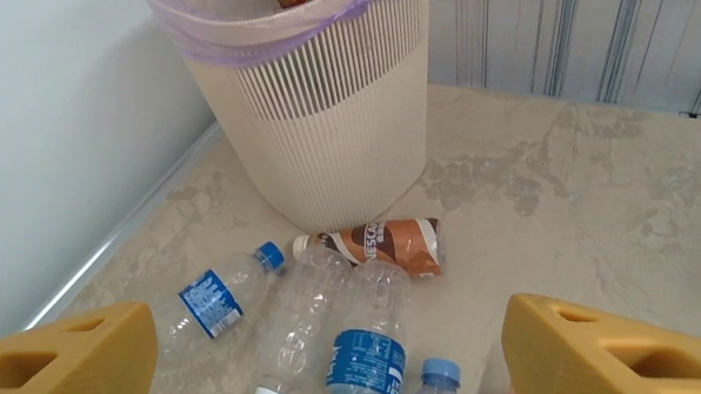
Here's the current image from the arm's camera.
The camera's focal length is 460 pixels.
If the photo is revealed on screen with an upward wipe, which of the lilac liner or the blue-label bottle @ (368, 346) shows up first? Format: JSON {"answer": "the blue-label bottle"}
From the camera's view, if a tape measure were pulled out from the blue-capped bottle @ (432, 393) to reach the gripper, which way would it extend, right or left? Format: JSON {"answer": "left"}
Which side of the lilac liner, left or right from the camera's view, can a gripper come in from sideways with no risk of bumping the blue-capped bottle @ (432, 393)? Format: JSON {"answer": "left"}
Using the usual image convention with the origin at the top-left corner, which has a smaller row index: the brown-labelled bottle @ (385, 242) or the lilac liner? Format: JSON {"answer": "the lilac liner"}
